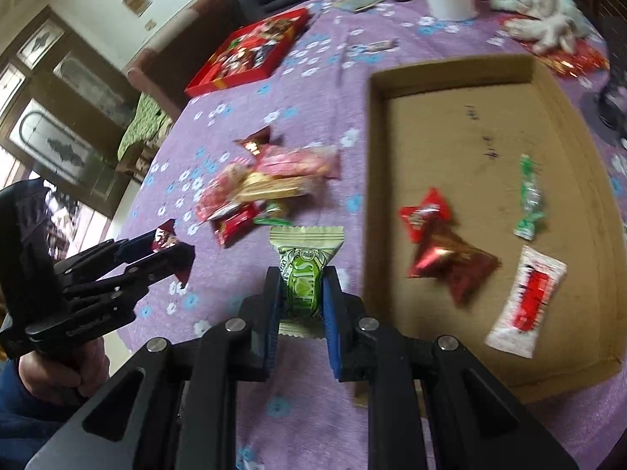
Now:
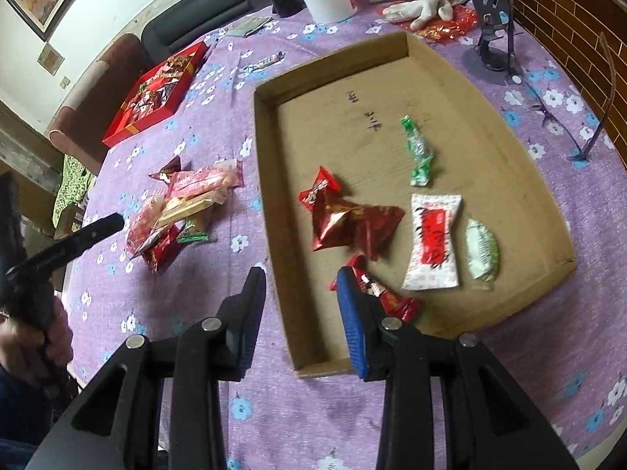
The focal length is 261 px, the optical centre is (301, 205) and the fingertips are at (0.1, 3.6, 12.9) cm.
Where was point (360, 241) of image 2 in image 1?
[455, 284]
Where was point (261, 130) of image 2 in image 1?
[371, 124]
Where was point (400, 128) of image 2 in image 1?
[515, 167]
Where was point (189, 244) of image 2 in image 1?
[266, 225]
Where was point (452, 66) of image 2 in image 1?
[577, 114]
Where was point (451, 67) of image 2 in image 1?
[575, 114]
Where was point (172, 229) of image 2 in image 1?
[251, 205]
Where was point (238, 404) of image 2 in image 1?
[275, 403]
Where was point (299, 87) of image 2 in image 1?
[416, 85]
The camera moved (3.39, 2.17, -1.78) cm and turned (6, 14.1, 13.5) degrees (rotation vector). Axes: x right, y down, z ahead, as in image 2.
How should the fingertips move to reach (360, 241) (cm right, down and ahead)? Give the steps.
Same point in image 1: (455, 284)
Lens distortion: too large to triangulate
Depth ~ 18.0 cm
Right of the camera ~ 4.2 cm
Down from the camera ~ 2.6 cm
Offset = (right, down, depth) - fingertips = (4.2, 2.6, 18.0) - (0.1, 3.6, 12.9) = (4.1, -1.0, 5.1) cm
Between the fingers? no
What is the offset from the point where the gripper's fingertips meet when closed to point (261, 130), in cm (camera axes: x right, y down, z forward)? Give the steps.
Same point in image 1: (371, 124)
Lens distortion: too large to triangulate
Depth ~ 26.5 cm
Right of the camera ~ -4.3 cm
Down from the camera ~ -7.9 cm
Offset = (right, down, depth) - fingertips = (-4.3, -7.9, 26.5) - (0.1, 3.6, 12.9) = (-4.4, -11.5, 13.6) cm
Between the fingers? no
